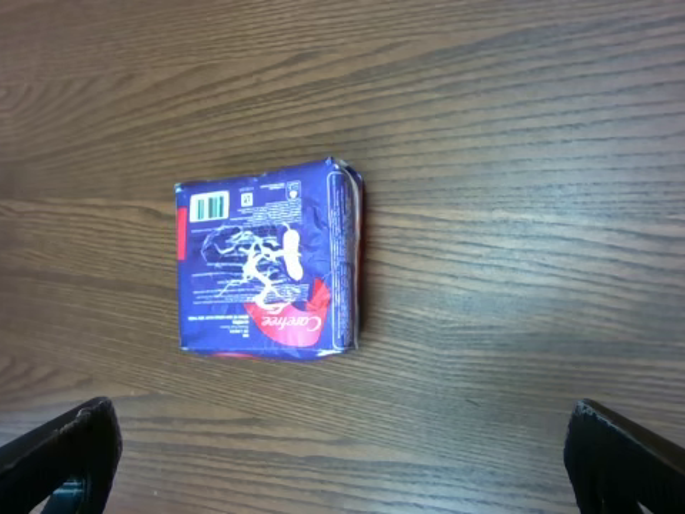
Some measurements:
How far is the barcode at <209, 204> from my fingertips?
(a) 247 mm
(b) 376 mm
(a) 247 mm
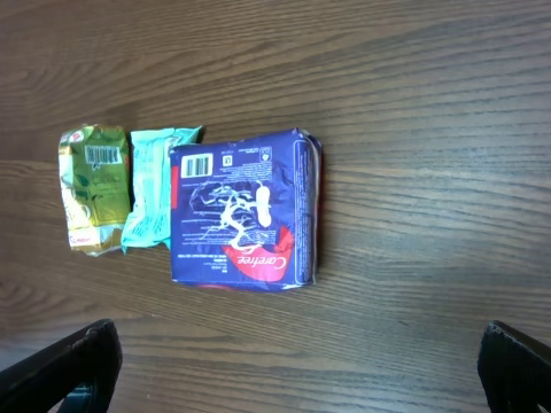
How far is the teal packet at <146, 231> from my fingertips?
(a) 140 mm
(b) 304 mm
(b) 304 mm
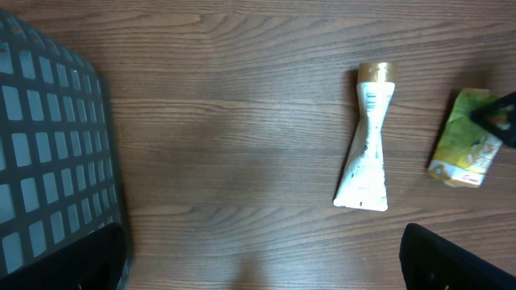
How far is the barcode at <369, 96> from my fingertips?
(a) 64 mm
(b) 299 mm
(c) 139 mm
(b) 299 mm
